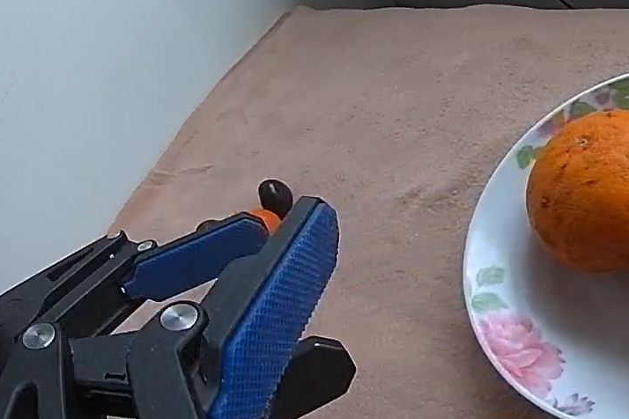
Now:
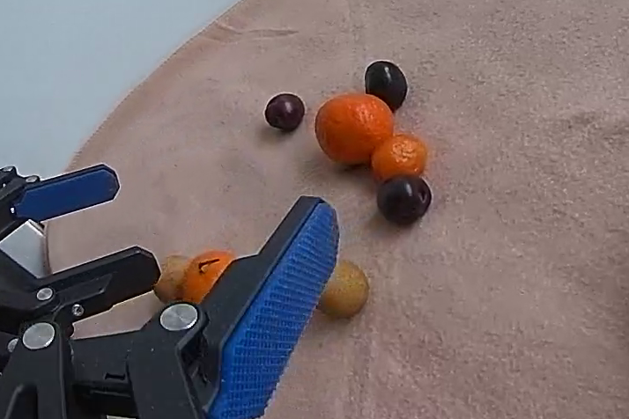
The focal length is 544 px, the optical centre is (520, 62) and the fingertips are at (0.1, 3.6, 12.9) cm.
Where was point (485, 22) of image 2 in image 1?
[343, 128]
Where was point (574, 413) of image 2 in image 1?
out of view
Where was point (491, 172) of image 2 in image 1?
[351, 250]
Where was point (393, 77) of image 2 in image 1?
[277, 191]
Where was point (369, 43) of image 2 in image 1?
[264, 164]
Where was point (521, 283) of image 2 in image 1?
[378, 330]
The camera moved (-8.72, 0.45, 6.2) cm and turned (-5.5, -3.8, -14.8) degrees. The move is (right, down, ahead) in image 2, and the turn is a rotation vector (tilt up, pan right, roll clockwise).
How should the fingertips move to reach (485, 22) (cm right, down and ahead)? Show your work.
Same point in image 1: (343, 128)
Lens distortion: too large to triangulate
Depth ~ 33.3 cm
Right of the camera = (x - centre x) * depth / focal length = (485 - 520) * 33.3 / 544 = -2.1 cm
Down from the camera = (y - centre y) * depth / focal length = (22 - 62) * 33.3 / 544 = -2.4 cm
From the fingertips = (right, down, depth) - fingertips = (-2.1, -2.4, 33.3) - (0.1, 3.6, 12.9) = (-2.2, -6.0, 20.4) cm
If I closed now, would that point be between the fingertips? no
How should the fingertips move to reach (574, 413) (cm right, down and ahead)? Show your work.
Same point in image 1: out of view, so can't triangulate
Depth ~ 16.0 cm
Right of the camera ~ 1.9 cm
Down from the camera ~ 12.2 cm
From the fingertips = (right, down, depth) - fingertips = (1.9, 12.2, 16.0) - (0.1, 3.6, 12.9) = (1.8, 8.6, 3.1) cm
If I closed now, would that point be between the fingertips? no
